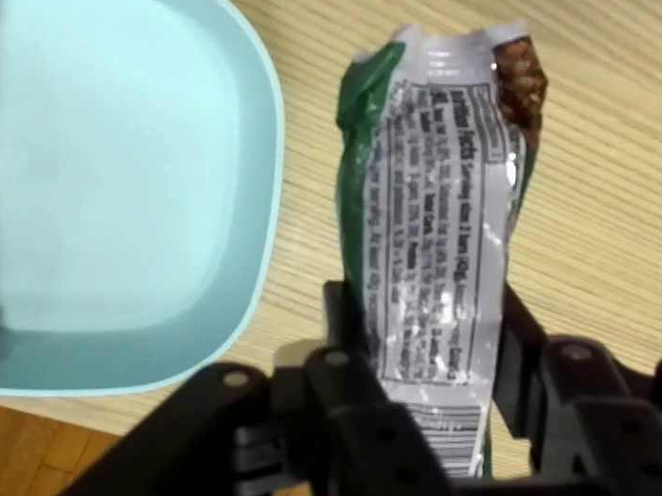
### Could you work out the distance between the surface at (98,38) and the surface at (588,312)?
0.279m

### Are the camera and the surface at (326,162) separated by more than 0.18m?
yes

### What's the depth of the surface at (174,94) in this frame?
0.282m

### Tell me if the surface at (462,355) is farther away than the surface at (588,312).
no

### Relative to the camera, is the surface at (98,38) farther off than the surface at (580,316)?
no

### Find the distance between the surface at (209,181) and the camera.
0.302m

